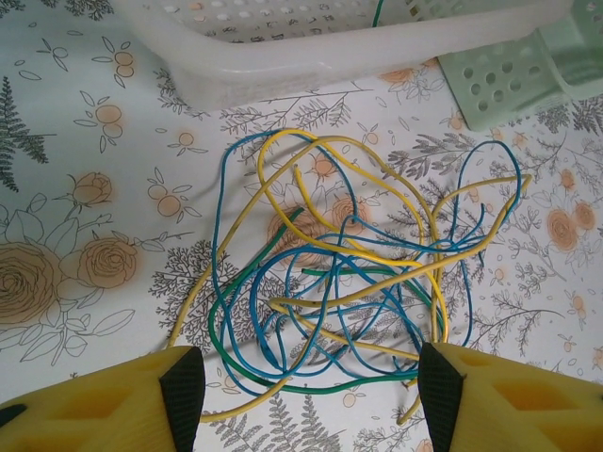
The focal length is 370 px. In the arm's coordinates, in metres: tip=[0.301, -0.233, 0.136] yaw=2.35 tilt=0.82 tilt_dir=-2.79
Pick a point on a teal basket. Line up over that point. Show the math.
Teal basket: pixel (503, 82)
Spot straight below the gripper: (225, 345)
Offset right in the image: about 0.187 m
Offset up in the image: about 0.181 m
Image right, in the arm's axes = (cos(yaw), sin(yaw)) = (cos(2.35), sin(2.35)) = (-0.703, 0.711)
Image up, in the arm's axes = (-sin(yaw), cos(yaw)) = (-0.711, -0.703)
Move = offset right * image right + offset up * image up = 0.187 * (-0.703, 0.711) + 0.181 * (-0.711, -0.703) = (-0.260, 0.006) m
Target = tip + move = (0.301, -0.233) + (-0.260, 0.006) = (0.041, -0.227) m
Length of the move = sqrt((-0.260)^2 + 0.006^2) = 0.260 m
Lined up before the move (within 0.02 m)? 0.260 >= 0.02, so no
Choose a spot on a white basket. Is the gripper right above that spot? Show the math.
White basket: pixel (231, 54)
Spot straight below the gripper: (225, 345)
Offset right in the image: about -0.023 m
Offset up in the image: about 0.095 m
Image right, in the arm's axes = (cos(yaw), sin(yaw)) = (cos(2.35), sin(2.35)) = (-0.703, 0.711)
Image up, in the arm's axes = (-sin(yaw), cos(yaw)) = (-0.711, -0.703)
Move = offset right * image right + offset up * image up = -0.023 * (-0.703, 0.711) + 0.095 * (-0.711, -0.703) = (-0.051, -0.083) m
Target = tip + move = (0.301, -0.233) + (-0.051, -0.083) = (0.250, -0.316) m
Length of the move = sqrt((-0.051)^2 + (-0.083)^2) = 0.097 m
Lined up (within 0.02 m)? 0.097 >= 0.02, so no
